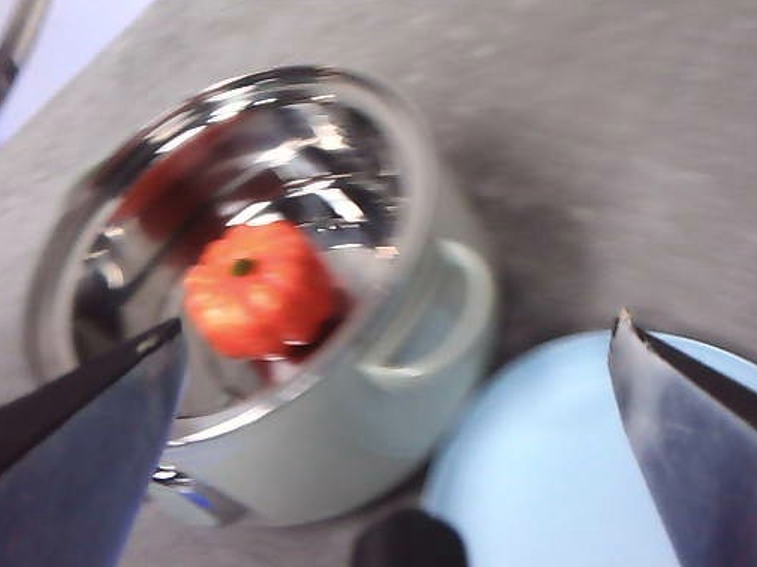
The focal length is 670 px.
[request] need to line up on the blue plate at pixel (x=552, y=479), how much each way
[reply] 3.1 inches right and 7.2 inches down.
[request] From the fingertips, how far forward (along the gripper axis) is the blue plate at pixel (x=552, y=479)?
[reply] 6.1 inches more.
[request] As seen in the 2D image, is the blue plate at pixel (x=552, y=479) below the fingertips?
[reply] Yes.
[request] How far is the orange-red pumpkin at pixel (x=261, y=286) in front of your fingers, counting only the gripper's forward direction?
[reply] The orange-red pumpkin at pixel (x=261, y=286) is 7.9 inches ahead.
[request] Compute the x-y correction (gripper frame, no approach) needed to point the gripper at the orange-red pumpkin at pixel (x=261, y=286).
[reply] The alignment correction needed for the orange-red pumpkin at pixel (x=261, y=286) in the gripper frame is 2.9 inches left and 3.8 inches down.
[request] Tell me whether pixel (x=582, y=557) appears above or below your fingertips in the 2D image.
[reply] In the 2D image, pixel (x=582, y=557) is below the fingertips.
